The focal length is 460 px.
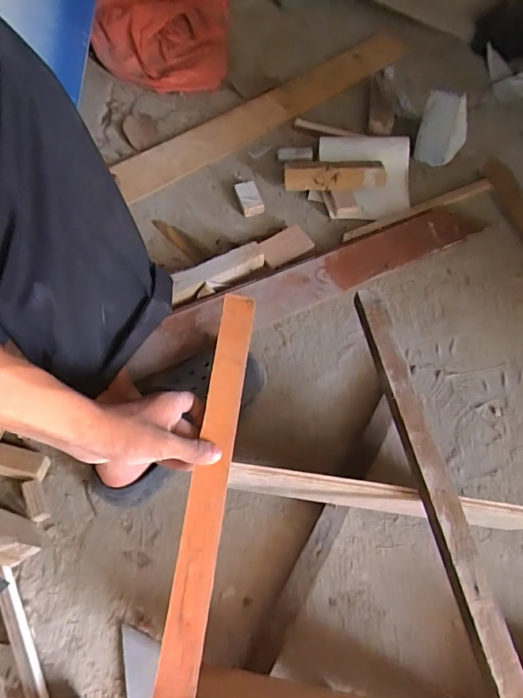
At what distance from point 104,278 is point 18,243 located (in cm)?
9.2

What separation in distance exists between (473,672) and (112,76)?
1.277m

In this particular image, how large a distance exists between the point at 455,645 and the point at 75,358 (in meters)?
0.551

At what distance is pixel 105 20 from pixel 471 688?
4.534 ft

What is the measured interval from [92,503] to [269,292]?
412mm

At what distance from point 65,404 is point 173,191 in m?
0.643

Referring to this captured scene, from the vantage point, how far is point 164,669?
37.0 cm

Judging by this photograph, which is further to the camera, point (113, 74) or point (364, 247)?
point (113, 74)

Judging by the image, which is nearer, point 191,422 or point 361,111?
point 191,422

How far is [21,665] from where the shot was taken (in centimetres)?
52.0

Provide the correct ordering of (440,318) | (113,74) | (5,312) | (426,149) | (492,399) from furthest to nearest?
(113,74) > (426,149) > (440,318) > (492,399) > (5,312)

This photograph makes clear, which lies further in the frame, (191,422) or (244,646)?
(244,646)

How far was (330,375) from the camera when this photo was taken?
723 mm

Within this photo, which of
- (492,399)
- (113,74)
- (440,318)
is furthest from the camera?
(113,74)

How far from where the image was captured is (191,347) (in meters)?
0.696

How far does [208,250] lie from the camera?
0.824 m

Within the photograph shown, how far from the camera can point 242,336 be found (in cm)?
50.2

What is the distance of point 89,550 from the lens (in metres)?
0.598

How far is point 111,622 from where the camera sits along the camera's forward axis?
55.6 cm

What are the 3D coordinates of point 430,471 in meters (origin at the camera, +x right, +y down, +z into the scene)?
(0.166, 0.120, 0.452)

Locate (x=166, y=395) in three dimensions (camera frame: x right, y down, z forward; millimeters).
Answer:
(-92, 45, 442)

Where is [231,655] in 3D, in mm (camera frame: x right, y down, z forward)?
(-35, 359, 540)

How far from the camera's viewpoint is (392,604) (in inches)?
22.61
